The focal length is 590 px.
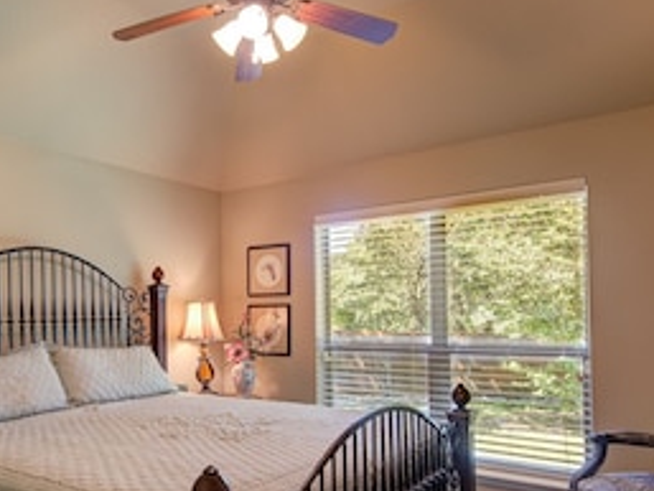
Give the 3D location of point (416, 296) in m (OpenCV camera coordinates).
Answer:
(0.58, 0.40, 4.43)

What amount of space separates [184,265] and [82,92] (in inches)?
65.3

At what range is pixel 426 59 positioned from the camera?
387 centimetres

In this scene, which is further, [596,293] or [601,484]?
[596,293]

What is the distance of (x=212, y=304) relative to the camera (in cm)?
482

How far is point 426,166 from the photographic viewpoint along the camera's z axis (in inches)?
172

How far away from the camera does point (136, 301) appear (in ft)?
14.1

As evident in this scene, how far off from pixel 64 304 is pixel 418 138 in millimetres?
2659

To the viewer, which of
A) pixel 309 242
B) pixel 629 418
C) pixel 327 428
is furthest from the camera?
pixel 309 242

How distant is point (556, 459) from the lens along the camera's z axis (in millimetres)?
3864

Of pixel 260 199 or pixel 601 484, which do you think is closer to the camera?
pixel 601 484

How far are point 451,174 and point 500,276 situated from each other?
0.75m

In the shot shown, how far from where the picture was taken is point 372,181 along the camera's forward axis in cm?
455

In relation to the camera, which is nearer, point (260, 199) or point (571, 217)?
point (571, 217)

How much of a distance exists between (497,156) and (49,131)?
2.88 m

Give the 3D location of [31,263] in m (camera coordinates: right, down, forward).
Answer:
(-1.93, 0.12, 3.56)

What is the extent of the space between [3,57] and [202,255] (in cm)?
229

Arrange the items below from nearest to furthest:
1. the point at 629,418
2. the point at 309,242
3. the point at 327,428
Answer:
1. the point at 327,428
2. the point at 629,418
3. the point at 309,242

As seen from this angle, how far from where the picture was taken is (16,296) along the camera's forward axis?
345 cm

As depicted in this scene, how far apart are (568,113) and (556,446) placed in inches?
79.4

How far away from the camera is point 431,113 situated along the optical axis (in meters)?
4.14

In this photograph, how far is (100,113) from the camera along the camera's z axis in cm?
380

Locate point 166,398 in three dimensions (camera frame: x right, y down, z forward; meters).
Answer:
(-1.05, 0.99, 3.58)
